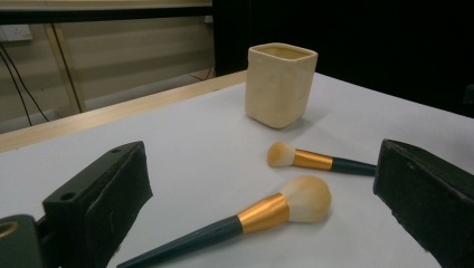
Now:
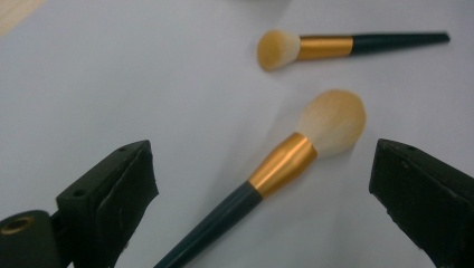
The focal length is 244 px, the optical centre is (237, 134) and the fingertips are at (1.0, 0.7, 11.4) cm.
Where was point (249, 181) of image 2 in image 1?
[237, 215]
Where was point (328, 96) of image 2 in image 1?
[303, 176]
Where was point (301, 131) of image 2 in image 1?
[281, 191]
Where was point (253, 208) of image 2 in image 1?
[233, 236]
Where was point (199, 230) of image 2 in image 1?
[188, 236]
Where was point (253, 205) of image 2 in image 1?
[234, 233]
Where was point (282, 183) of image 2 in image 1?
[260, 226]
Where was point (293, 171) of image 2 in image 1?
[269, 217]
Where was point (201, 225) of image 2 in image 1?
[191, 234]
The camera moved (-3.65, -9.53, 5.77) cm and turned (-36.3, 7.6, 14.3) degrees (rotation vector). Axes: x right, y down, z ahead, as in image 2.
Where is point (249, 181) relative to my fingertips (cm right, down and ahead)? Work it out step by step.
In image 1: (237, 215)
Lens distortion: small
With the camera's turn undone = (237, 215) rotated by (36.3, -7.6, -14.3) degrees = (204, 58)
Parallax in y = 58 - 181 = -123 px
Pixels from centre = 58 - 134 = -76 px
Depth = (focal length * move down - pixels from centre * move ahead) / parallax = (244 * (-9.53) - (-76) * 5.77) / (-123) = (-2325.32 - (-438.52)) / (-123) = -1886.8 / (-123) = 15.3 cm
Right of the camera = (x - centre x) * depth / focal length = (249 - 237) * 15.3 / 244 = 0.8 cm
Down from the camera = (y - centre y) * depth / focal length = (181 - 134) * 15.3 / 244 = 2.9 cm
Offset = (right, down, depth) - fingertips = (0.8, 2.9, 15.3) - (1.0, 0.7, 11.4) = (-0.2, 2.2, 3.9) cm
Would the fingertips close on that exact spot? no
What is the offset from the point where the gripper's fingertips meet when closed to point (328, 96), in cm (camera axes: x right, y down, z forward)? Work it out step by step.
In image 1: (303, 176)
Lens distortion: small
With the camera's turn undone = (303, 176) rotated by (36.3, -7.6, -14.3) degrees = (262, -1)
Parallax in y = -1 - 96 = -97 px
Pixels from centre = -1 - 134 = -135 px
Depth = (focal length * move down - pixels from centre * move ahead) / parallax = (244 * (-9.53) - (-135) * 5.77) / (-97) = (-2325.32 - (-778.95)) / (-97) = -1546.37 / (-97) = 15.9 cm
Right of the camera = (x - centre x) * depth / focal length = (328 - 237) * 15.9 / 244 = 5.9 cm
Down from the camera = (y - centre y) * depth / focal length = (96 - 134) * 15.9 / 244 = -2.5 cm
Offset = (right, down, depth) - fingertips = (5.9, -2.5, 15.9) - (1.0, 0.7, 11.4) = (4.9, -3.2, 4.5) cm
Would the fingertips close on that exact spot? no
